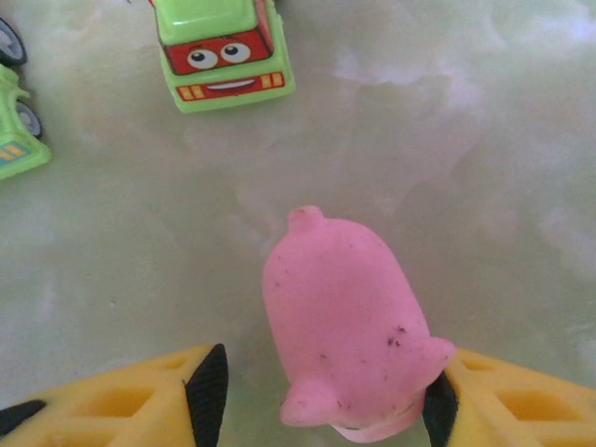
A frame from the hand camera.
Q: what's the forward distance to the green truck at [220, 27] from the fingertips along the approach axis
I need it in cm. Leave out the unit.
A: 1.6
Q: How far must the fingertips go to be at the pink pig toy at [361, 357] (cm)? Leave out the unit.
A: 2.4
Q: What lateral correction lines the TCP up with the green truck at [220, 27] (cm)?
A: 2.1 to the left
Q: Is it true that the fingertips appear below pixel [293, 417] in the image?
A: no
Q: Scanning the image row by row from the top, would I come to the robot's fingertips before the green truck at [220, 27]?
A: no
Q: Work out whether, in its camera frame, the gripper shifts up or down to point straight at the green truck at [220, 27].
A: up
